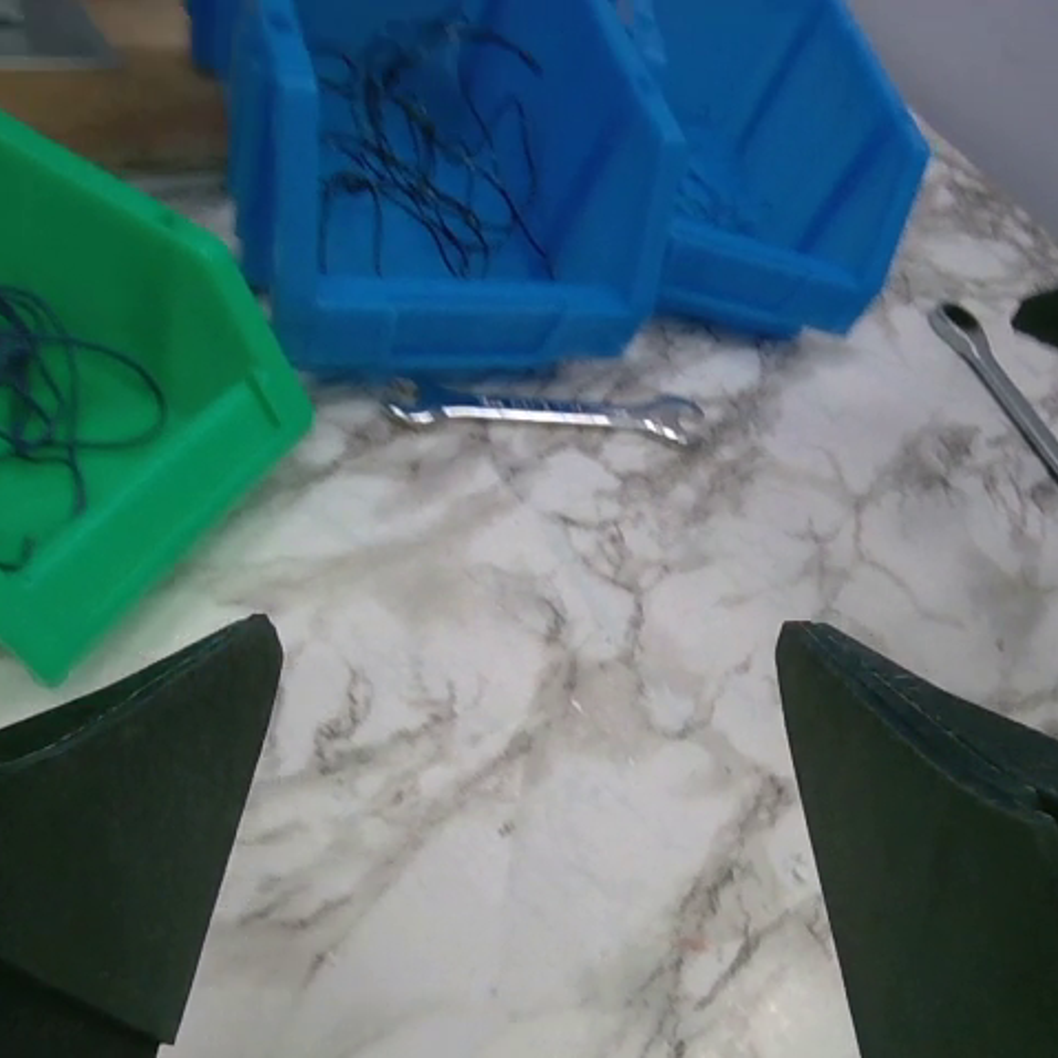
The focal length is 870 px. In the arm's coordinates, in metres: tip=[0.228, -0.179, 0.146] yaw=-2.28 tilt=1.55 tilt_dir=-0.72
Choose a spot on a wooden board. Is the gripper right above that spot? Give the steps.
Wooden board: at (149, 113)
Where the gripper would land: (394, 879)
Gap right in the picture: about -0.155 m
Gap up in the picture: about 0.311 m
Picture right, in the arm's axes = (cos(yaw), sin(yaw)) = (cos(-2.28), sin(-2.28)) = (-0.651, -0.759)
Picture up, in the arm's axes = (-sin(yaw), cos(yaw)) = (0.759, -0.651)
Move = gap right * picture right + gap up * picture up = -0.155 * (-0.651, -0.759) + 0.311 * (0.759, -0.651) = (0.337, -0.085) m
Goal = tip + move = (0.228, -0.179) + (0.337, -0.085) = (0.565, -0.264) m
Distance to move = sqrt(0.337^2 + (-0.085)^2) = 0.348 m
Lined up (within 0.02 m)? 0.348 >= 0.02, so no
